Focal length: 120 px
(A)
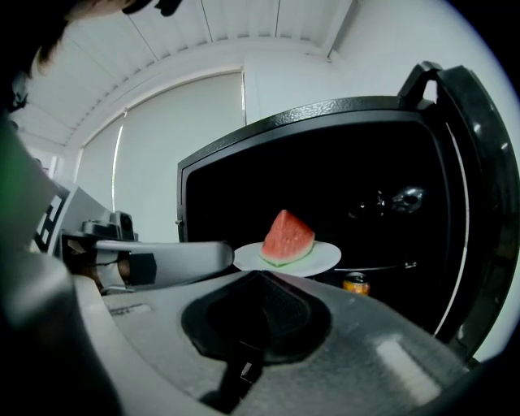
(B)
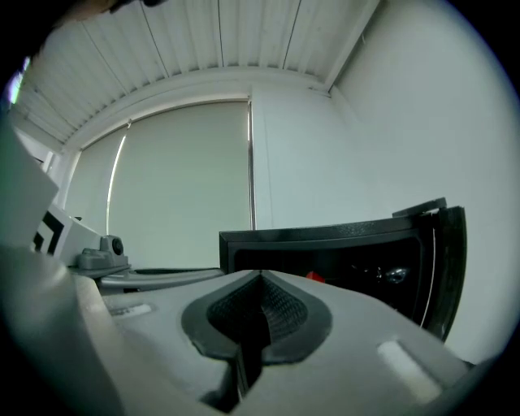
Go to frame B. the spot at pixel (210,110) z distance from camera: 45 inches
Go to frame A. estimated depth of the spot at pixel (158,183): 32 inches
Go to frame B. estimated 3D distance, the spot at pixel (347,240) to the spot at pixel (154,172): 58 inches
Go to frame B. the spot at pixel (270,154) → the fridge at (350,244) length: 33 inches
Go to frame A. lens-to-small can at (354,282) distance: 8 inches
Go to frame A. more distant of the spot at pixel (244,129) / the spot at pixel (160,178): the spot at pixel (160,178)
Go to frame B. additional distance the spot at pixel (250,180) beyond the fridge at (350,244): 34 inches
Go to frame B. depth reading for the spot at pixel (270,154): 34 inches
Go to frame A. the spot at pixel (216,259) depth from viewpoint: 3 inches
